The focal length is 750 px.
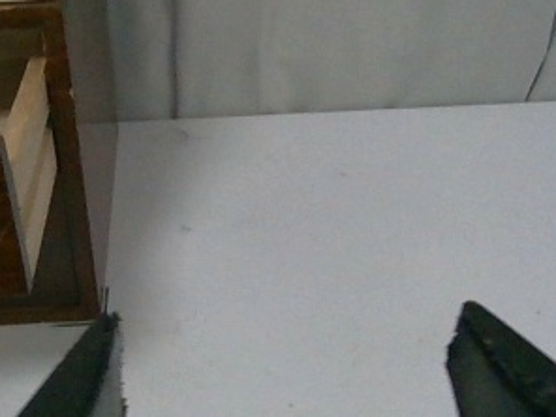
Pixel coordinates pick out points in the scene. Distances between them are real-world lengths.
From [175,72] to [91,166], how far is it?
242mm

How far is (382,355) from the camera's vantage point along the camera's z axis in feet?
1.53

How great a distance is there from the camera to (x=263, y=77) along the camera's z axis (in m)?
0.68

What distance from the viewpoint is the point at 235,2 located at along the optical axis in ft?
2.04

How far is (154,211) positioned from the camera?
0.58 m

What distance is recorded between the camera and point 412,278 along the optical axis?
52.6 cm

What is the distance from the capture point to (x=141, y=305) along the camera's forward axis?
0.49m

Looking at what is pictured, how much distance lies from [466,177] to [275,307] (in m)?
0.23

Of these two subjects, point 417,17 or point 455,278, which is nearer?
point 455,278

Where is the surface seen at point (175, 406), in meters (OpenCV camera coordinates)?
(-0.058, 0.110, 0.421)

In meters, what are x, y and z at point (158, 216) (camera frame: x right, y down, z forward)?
(-0.092, 0.006, 0.571)

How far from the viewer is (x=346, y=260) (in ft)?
1.77

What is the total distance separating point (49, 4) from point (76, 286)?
180mm

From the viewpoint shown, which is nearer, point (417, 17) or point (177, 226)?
point (177, 226)

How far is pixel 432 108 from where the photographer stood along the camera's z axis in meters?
0.74

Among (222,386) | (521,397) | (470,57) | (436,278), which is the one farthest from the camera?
(470,57)

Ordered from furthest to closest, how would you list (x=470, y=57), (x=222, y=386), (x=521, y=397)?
(x=470, y=57) → (x=222, y=386) → (x=521, y=397)

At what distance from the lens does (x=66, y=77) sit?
36.9cm

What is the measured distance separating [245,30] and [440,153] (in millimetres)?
201

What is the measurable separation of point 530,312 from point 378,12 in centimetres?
28.5

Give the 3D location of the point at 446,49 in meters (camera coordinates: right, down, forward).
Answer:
(0.149, -0.144, 0.685)

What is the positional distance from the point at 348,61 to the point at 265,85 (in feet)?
0.25

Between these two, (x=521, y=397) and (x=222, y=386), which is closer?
(x=521, y=397)
